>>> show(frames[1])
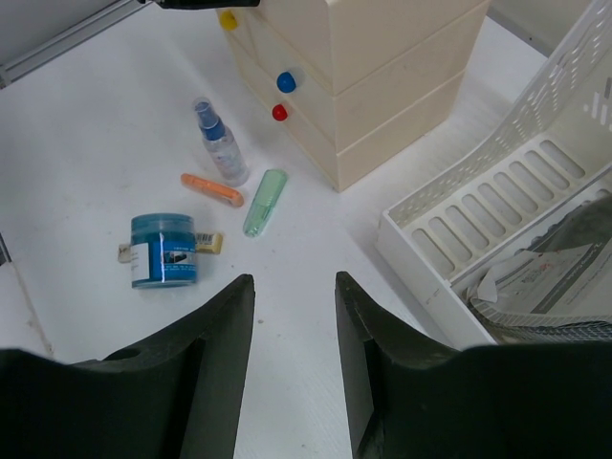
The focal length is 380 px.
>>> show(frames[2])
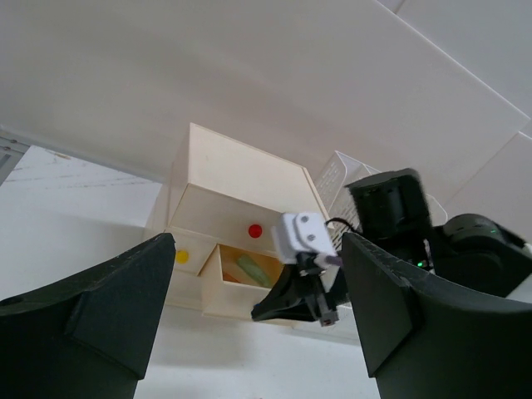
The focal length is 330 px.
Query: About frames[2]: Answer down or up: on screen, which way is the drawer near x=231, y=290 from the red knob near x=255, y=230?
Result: down
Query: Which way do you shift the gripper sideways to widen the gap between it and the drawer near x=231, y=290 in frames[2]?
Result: right
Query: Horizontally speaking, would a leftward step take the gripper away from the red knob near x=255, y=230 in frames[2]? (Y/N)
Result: N
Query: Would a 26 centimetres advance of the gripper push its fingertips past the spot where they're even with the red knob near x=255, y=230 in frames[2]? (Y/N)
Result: Y
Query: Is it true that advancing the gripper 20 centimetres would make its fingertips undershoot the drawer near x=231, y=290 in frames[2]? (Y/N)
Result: N
